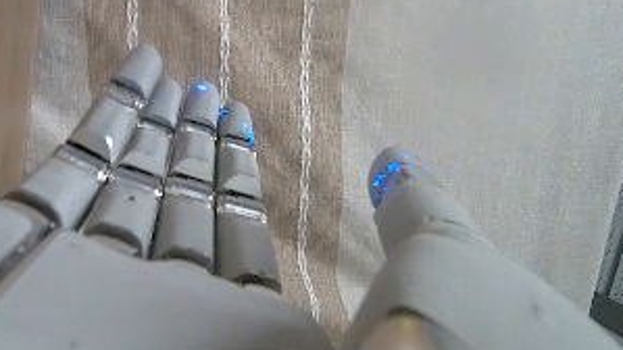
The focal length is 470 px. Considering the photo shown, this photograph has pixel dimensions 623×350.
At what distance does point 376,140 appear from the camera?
24.41 inches

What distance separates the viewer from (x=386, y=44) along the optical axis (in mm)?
589

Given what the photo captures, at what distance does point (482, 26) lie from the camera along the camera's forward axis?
0.624 m

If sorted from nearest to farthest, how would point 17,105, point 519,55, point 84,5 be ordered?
point 17,105 < point 84,5 < point 519,55

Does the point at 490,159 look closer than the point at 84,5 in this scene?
No

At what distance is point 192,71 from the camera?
51.3 centimetres

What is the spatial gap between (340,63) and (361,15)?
5.7cm

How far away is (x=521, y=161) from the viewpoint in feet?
2.290

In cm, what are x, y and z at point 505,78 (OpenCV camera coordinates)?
(24.3, -11.8, 65.5)

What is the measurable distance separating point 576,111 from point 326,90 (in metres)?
0.355

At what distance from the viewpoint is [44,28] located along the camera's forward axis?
446 millimetres

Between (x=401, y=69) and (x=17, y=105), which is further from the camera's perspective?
(x=401, y=69)

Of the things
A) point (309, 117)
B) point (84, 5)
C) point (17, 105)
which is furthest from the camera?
point (309, 117)

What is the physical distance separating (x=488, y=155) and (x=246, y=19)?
1.214 feet

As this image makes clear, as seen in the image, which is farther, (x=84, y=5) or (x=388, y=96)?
(x=388, y=96)

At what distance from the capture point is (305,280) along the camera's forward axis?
0.635 m

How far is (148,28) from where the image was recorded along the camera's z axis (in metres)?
0.485

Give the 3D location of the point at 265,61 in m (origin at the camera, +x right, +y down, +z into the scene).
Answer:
(-0.057, -0.124, 0.543)

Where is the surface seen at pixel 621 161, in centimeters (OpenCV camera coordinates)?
(42.3, -2.1, 74.4)

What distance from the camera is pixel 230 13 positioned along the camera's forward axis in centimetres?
51.4

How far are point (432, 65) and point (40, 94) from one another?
0.469m

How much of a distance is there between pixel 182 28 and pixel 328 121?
0.679 feet

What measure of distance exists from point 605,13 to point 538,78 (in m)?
0.112
